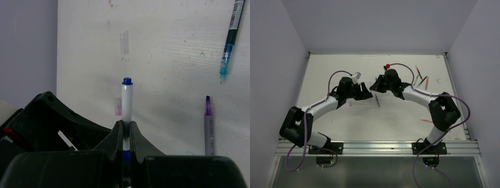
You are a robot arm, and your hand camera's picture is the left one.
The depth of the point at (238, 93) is 0.18 m.
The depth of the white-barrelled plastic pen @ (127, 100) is 0.14 m.
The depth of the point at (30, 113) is 0.17 m.
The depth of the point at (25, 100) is 0.57 m.
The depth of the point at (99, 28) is 0.36 m.
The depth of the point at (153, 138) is 0.28 m.
